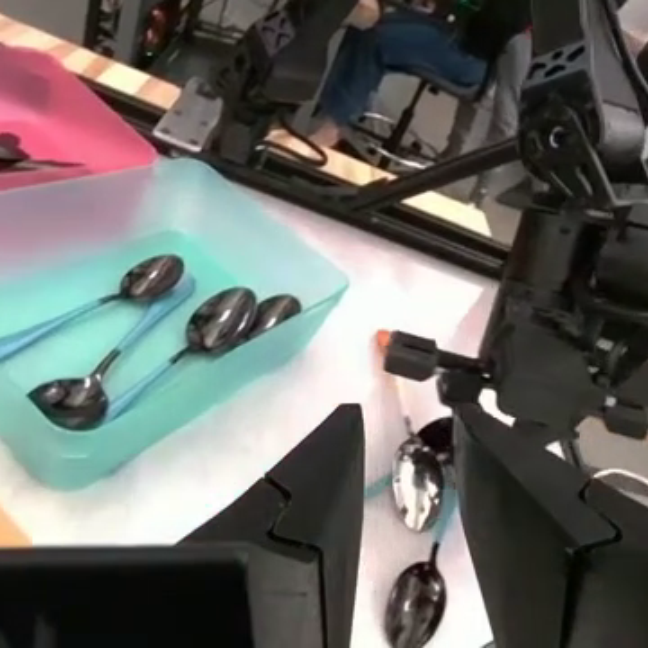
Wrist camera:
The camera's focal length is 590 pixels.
Should a rope on the dark spoon near (152,278) be pulled rightwards to centre it in the frame?
[A] no
[B] yes
[B]
Where, right or left, would the thin spoon near (71,398) be in a left-right mirrored copy of the picture?
[A] right
[B] left
[A]
Suppose the picture is rotated 360 degrees. Which side of the gripper would the dark spoon near (152,278) then be on, right or left?
[A] left
[B] right
[A]
Compared with the thin spoon near (71,398), does the dark spoon near (152,278) have more room between it and the photo's top edge?
[A] yes
[B] no
[B]
